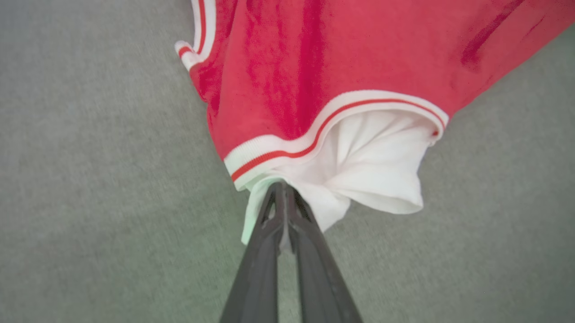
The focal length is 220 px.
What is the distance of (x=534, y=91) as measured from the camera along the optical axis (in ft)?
0.589

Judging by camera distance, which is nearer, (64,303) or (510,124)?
(64,303)

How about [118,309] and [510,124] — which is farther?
[510,124]

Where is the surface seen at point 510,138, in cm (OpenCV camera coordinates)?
(17.6, -1.1, 16.8)

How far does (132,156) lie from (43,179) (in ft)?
0.248

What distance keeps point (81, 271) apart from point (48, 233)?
0.040m

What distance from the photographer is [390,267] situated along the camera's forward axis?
0.475ft

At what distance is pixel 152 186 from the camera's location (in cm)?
15.7

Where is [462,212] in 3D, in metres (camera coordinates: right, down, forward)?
(0.125, 0.043, 0.154)

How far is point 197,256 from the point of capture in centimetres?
14.4

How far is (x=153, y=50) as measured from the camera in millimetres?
193

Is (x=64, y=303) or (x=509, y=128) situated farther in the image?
(x=509, y=128)

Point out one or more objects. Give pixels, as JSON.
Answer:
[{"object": "white sleeve", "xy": [373, 165]}]

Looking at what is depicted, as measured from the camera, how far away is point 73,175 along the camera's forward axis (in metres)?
0.162

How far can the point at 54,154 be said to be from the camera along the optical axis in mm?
168

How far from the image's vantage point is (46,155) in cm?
16.8

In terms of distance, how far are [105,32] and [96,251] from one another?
0.640 feet

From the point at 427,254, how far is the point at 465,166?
7.1 cm
